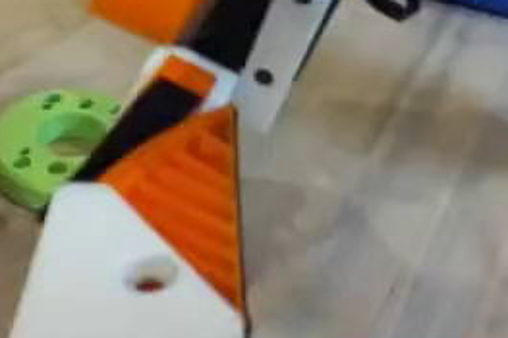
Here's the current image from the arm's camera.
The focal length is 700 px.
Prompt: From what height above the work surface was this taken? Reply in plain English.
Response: The lens's height over the work surface is 11.0 in.

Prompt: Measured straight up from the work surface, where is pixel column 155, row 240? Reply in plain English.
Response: Pixel column 155, row 240 is 8.2 in above the work surface.

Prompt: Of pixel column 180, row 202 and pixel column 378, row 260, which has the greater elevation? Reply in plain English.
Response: Of pixel column 180, row 202 and pixel column 378, row 260, pixel column 180, row 202 is higher.

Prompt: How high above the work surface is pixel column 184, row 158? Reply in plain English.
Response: Relative to the work surface, the height of pixel column 184, row 158 is 8.1 in.

